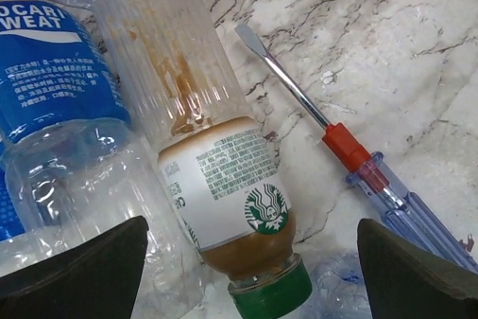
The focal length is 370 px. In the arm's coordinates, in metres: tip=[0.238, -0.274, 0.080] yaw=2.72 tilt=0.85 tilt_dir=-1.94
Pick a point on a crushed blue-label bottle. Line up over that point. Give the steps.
Crushed blue-label bottle: pixel (35, 73)
Where the gripper would land: (255, 221)
Error right in the image ≈ -0.097 m
Error up in the image ≈ 0.066 m
Image right, in the arm's axes = (cos(yaw), sin(yaw)) = (cos(2.72), sin(2.72)) = (-0.912, 0.409)
Image up, in the arm's axes = (-sin(yaw), cos(yaw)) = (-0.409, -0.912)
Move = error right × image right + error up × image up = -0.097 × (-0.912, 0.409) + 0.066 × (-0.409, -0.912) = (0.061, -0.100) m
Target = tip + move = (0.238, -0.274) + (0.061, -0.100) = (0.299, -0.374) m
Distance to move = √(0.061² + (-0.100)²) = 0.117 m
Lined up before the move (within 0.02 m)? 0.117 ≥ 0.02, so no
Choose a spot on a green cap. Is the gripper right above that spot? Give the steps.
Green cap: pixel (268, 302)
Where the gripper would land: (255, 221)
Error right in the image ≈ 0.005 m
Error up in the image ≈ -0.040 m
Image right, in the arm's axes = (cos(yaw), sin(yaw)) = (cos(2.72), sin(2.72)) = (-0.912, 0.409)
Image up, in the arm's axes = (-sin(yaw), cos(yaw)) = (-0.409, -0.912)
Move = error right × image right + error up × image up = 0.005 × (-0.912, 0.409) + (-0.040) × (-0.409, -0.912) = (0.012, 0.039) m
Target = tip + move = (0.238, -0.274) + (0.012, 0.039) = (0.250, -0.235) m
Distance to move = √(0.012² + 0.039²) = 0.041 m
Lined up (within 0.02 m)? 0.041 ≥ 0.02, so no
